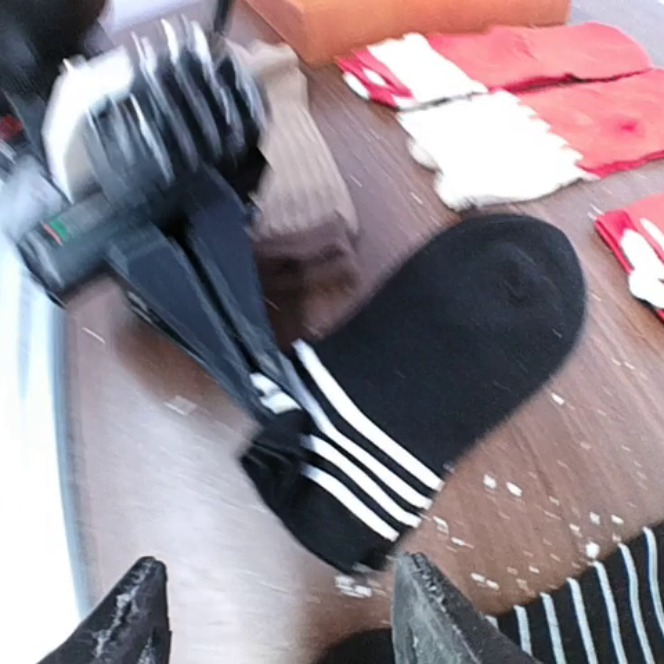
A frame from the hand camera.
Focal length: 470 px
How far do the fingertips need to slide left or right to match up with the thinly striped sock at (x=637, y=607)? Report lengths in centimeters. It's 12.6 centimeters right.
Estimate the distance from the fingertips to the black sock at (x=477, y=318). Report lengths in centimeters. About 13.3 centimeters.
